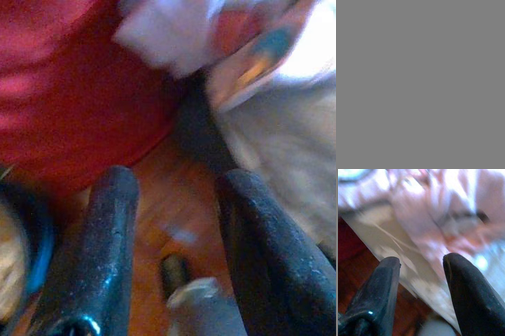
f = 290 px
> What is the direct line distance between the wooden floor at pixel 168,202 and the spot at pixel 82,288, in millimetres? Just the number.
624
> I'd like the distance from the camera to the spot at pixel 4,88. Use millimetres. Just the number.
256
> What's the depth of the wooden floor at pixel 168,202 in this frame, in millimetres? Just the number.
674
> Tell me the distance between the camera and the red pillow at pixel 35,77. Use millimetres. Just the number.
272
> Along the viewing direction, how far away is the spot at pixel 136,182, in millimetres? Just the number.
93
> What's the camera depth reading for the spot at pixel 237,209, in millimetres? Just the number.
80
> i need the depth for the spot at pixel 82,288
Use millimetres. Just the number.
53
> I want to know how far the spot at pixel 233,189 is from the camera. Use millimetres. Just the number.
86
